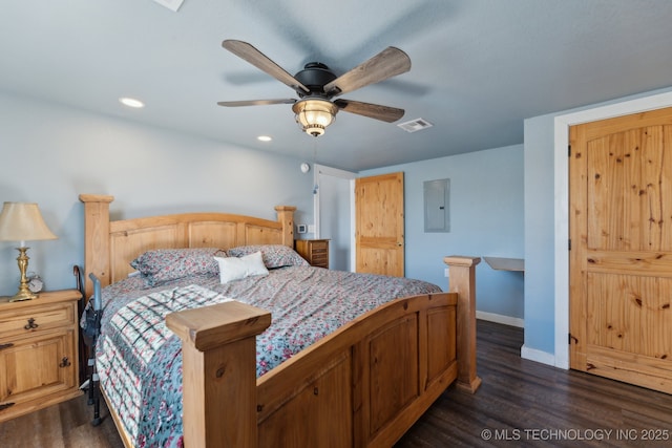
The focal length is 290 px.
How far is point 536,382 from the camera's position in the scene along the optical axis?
2.29 m

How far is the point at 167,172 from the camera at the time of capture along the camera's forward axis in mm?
2910

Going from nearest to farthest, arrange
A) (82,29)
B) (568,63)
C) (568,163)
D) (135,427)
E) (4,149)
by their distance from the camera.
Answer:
(135,427), (82,29), (568,63), (4,149), (568,163)

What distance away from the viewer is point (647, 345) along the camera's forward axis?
2219 mm

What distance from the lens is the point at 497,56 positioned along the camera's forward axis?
1700mm

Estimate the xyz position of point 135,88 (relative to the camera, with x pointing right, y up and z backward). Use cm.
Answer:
(-143, 97, -206)

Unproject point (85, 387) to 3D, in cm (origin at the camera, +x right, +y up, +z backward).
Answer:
(-189, -124, -218)

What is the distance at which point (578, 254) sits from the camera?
2479mm

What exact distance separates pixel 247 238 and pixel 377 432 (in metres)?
2.50

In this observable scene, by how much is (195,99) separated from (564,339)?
12.0 ft

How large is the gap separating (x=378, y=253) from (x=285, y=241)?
1747mm

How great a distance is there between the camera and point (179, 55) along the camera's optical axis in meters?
1.67

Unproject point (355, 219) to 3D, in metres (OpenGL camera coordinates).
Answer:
(0.34, 0.07, -5.09)

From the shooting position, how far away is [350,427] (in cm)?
129

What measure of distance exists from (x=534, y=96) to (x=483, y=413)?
233cm

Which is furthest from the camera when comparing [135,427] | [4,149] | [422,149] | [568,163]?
[422,149]

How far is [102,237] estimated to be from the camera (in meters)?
2.39

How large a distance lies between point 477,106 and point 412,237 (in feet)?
7.84

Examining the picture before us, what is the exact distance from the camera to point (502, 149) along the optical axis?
12.0ft

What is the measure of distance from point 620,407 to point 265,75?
326 centimetres

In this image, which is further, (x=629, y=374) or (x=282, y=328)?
(x=629, y=374)

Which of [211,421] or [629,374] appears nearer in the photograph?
[211,421]
